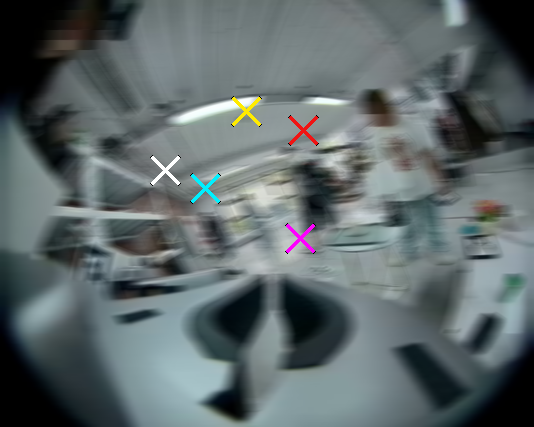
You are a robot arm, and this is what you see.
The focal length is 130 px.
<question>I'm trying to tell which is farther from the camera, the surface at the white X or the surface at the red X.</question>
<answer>surface at the red X</answer>
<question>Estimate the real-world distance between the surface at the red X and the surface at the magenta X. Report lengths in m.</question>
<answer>3.34</answer>
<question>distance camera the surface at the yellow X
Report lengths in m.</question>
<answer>2.00</answer>
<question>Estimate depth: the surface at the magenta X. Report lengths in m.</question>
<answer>2.96</answer>
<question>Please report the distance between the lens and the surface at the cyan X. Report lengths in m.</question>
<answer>4.36</answer>
